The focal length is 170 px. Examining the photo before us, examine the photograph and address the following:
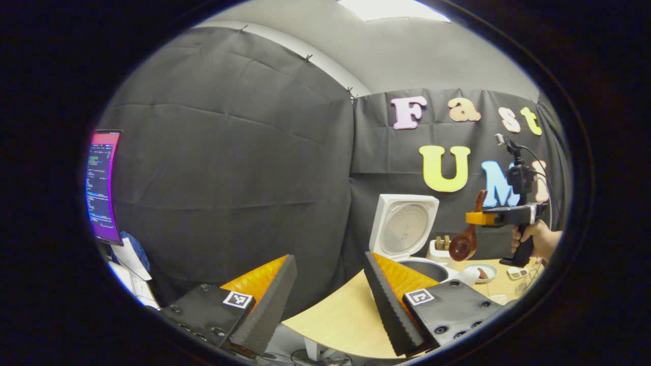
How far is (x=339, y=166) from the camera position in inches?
46.42

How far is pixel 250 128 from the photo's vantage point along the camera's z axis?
2.096 ft

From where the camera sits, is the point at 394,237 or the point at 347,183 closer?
the point at 394,237

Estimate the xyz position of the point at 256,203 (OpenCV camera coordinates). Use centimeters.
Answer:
(-31.5, 8.9, 68.2)

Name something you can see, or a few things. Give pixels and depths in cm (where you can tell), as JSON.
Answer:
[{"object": "wooden spoon", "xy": [464, 243]}, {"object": "rice cooker", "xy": [407, 231], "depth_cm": 51.3}, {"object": "tabletop", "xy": [335, 317]}, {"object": "toaster", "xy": [440, 248], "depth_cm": 57.7}]

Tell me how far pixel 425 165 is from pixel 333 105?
84.7cm

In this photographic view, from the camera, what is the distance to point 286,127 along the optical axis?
80.2 cm

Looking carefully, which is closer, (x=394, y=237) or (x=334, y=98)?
(x=394, y=237)

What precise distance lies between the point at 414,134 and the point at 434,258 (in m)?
0.941

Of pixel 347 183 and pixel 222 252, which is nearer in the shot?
pixel 222 252

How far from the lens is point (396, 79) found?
7.142ft

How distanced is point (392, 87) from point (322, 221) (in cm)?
317.8

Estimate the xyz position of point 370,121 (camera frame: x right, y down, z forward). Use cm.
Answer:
(38.0, -62.5, 126.0)

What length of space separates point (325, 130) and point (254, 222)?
0.798 m

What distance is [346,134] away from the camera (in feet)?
4.111

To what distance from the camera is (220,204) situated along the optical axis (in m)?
0.548

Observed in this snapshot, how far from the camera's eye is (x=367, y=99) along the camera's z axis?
4.304ft

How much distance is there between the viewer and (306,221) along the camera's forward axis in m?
0.928
